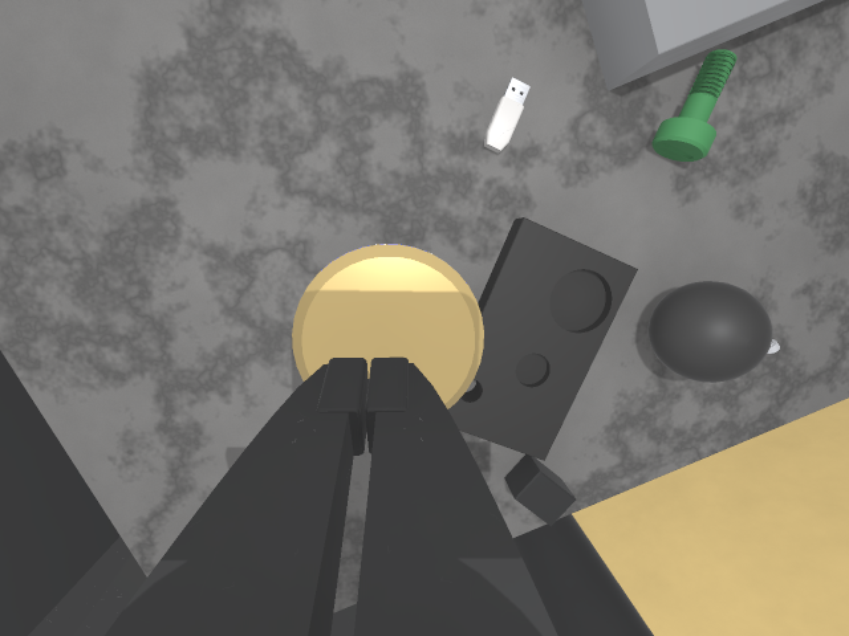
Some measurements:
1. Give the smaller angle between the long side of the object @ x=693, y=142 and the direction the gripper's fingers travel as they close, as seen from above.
68 degrees
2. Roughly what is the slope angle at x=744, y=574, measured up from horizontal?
90 degrees
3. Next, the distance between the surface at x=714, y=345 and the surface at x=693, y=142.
11.3 cm
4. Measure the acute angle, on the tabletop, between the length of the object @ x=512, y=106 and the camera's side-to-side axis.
67 degrees
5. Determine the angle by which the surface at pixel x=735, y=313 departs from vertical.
56 degrees
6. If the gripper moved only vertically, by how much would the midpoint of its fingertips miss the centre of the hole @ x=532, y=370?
10.3 cm
